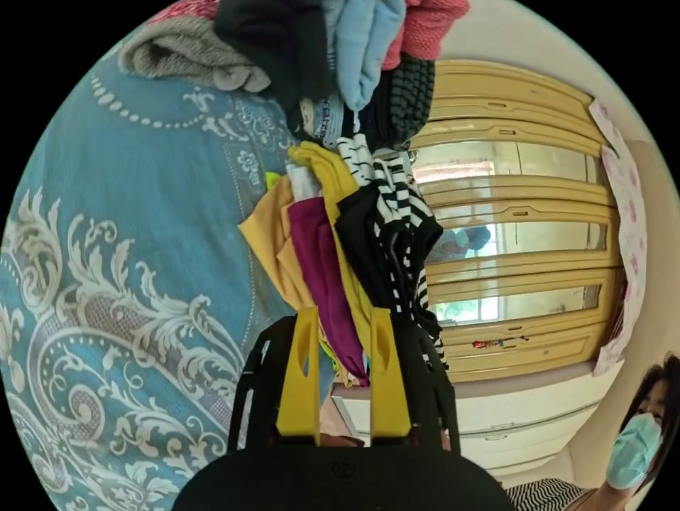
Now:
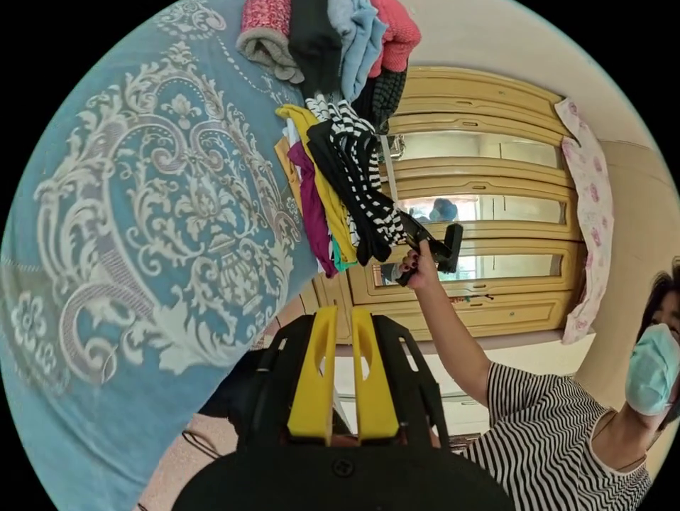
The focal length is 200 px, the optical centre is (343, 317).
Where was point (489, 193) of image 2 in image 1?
[532, 220]
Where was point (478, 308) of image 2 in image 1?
[512, 350]
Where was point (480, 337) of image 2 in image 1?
[512, 376]
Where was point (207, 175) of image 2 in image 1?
[95, 460]
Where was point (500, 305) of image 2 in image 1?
[535, 345]
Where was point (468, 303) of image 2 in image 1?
[502, 346]
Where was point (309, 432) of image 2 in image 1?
on the gripper
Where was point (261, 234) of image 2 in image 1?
hidden
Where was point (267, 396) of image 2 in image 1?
on the gripper
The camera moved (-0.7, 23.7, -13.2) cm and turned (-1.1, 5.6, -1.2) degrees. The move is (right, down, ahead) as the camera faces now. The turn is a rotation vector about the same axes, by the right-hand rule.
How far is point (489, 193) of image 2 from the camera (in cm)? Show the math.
Same point in image 1: (532, 220)
Lens distortion: too large to triangulate
Estimated depth ≈ 75.0 cm
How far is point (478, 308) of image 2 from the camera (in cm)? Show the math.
Same point in image 1: (512, 350)
Lens distortion: too large to triangulate
Estimated depth ≈ 109.4 cm
